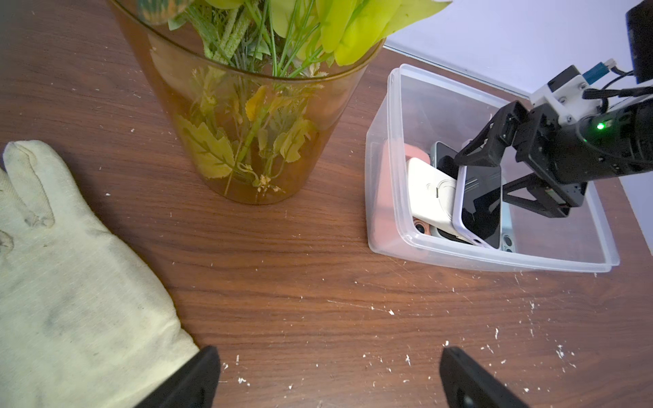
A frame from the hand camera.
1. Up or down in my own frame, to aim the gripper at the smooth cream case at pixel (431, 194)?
down
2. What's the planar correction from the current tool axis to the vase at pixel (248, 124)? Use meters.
left 0.047 / up 0.073
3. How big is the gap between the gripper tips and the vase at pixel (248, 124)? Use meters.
0.121
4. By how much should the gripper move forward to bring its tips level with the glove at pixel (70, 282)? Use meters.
0.080
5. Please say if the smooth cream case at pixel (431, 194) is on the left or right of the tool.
right
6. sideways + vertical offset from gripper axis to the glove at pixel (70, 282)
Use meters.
left 0.206 / down 0.038
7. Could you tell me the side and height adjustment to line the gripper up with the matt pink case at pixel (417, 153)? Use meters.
right 0.131 / up 0.016
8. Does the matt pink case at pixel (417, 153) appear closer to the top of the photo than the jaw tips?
yes
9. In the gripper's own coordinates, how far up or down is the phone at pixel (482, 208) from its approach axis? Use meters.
down 0.043
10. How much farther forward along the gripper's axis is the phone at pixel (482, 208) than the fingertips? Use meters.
0.220
